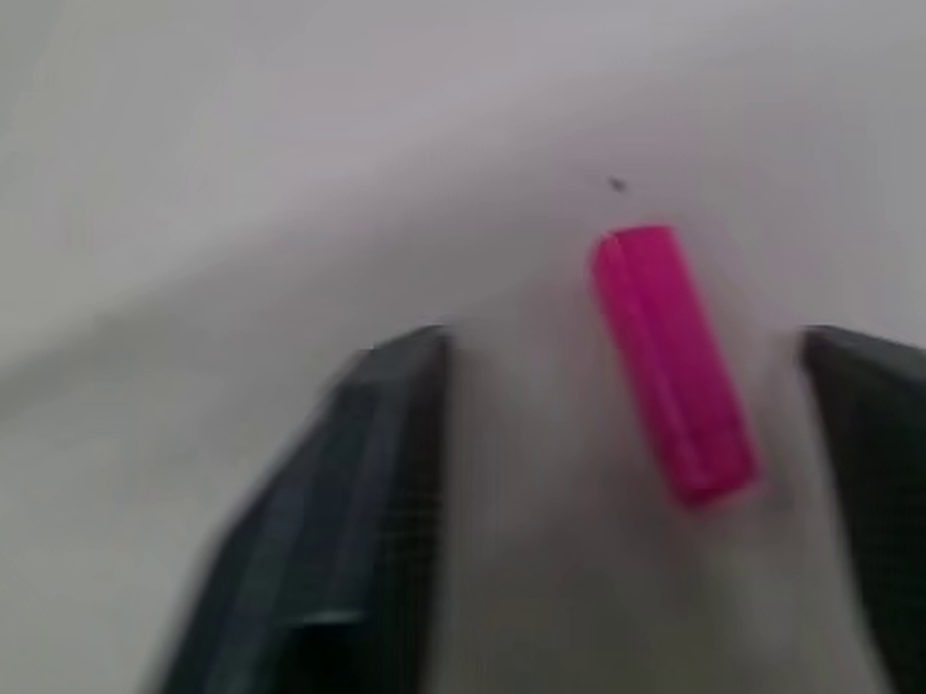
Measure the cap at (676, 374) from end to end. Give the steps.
Real span: about 3.3 cm
Endpoints: (622, 227), (722, 498)
Span in the image = sqrt((722 - 622)^2 + (498 - 227)^2) = 289 px
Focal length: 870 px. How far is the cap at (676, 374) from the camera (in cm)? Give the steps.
Depth = focal length * real span / span in the image = 870 * 3.3 / 289 = 9.9 cm
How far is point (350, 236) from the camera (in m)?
0.11
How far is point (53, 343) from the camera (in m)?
0.10
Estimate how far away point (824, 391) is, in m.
0.09
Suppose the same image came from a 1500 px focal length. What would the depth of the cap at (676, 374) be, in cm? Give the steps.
Depth = focal length * real span / span in the image = 1500 * 3.3 / 289 = 17.1 cm
